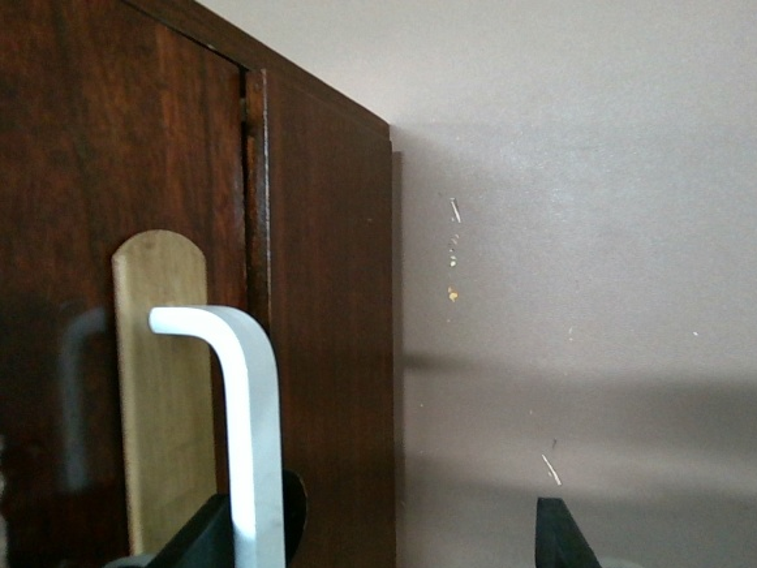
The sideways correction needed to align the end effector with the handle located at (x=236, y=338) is 1.4in to the left.
